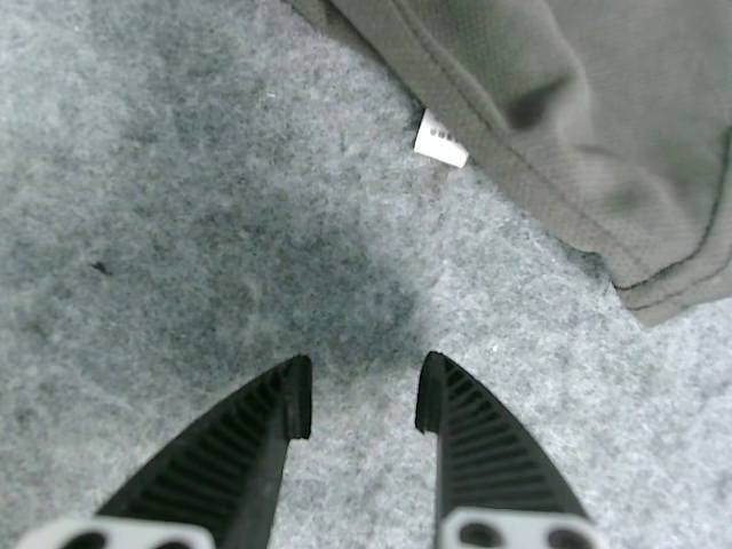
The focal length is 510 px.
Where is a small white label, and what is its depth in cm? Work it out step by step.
Position in the image: (440, 137)
Edge pixels: (419, 130), (462, 146)
Size in pixels = √((462 - 419)² + (146 - 130)²) = 46 px
Physical size ≈ 1.2 cm
Distance = focal length · physical size / size in pixels = 510 · 1.2 / 46 = 13.3 cm
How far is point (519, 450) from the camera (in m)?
0.093
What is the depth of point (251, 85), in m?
0.134
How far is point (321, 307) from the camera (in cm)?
13.2
